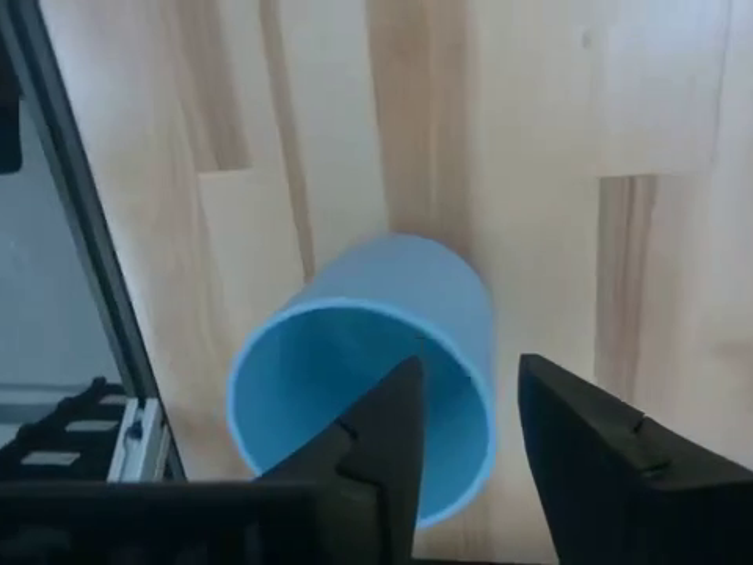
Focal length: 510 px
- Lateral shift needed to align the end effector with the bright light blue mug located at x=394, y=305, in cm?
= 1.8 to the left
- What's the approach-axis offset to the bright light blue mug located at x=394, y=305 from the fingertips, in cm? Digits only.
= 3.0
